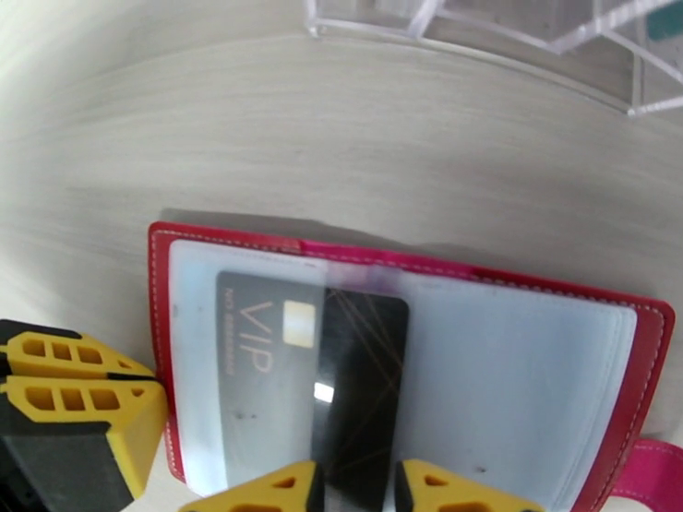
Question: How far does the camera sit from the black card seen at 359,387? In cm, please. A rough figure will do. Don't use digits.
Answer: nine centimetres

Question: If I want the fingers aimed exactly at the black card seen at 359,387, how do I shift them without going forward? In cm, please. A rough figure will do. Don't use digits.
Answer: left: zero centimetres and up: two centimetres

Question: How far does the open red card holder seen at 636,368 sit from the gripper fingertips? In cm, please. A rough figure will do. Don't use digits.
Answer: seven centimetres

